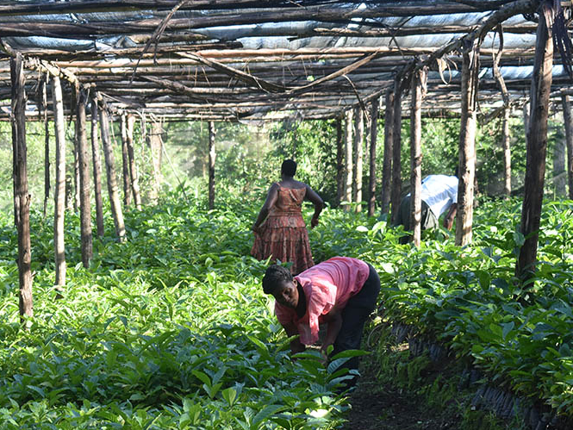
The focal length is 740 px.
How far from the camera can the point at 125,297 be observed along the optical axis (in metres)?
8.54

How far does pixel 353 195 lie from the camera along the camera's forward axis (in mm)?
21296

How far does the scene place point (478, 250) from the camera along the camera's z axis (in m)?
8.07

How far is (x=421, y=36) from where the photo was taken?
9314mm

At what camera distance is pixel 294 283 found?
5.45 meters

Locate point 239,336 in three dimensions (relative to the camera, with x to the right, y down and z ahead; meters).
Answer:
(-0.40, 1.03, 6.27)

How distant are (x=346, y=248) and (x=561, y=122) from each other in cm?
3746

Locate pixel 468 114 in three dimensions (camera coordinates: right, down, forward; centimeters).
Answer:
(214, -119, 882)

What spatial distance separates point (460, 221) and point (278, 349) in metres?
4.01

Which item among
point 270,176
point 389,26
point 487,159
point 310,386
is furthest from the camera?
point 270,176

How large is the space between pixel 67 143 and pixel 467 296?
1365 inches

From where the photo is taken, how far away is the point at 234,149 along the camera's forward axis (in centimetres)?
3535

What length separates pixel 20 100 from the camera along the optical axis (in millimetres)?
7578

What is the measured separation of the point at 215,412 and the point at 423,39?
21.0 feet

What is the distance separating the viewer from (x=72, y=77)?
1051 centimetres

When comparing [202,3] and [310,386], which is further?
[202,3]

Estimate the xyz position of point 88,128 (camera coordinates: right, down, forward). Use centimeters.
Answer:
(-721, -314, 2669)

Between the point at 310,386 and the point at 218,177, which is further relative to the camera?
the point at 218,177

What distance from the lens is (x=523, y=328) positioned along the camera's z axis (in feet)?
17.4

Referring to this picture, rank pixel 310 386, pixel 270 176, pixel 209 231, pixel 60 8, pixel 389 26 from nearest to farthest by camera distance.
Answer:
1. pixel 310 386
2. pixel 60 8
3. pixel 389 26
4. pixel 209 231
5. pixel 270 176

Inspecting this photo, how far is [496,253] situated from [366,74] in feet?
18.0

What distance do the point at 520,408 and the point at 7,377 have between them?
3.89 meters

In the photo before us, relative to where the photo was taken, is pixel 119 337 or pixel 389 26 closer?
pixel 119 337
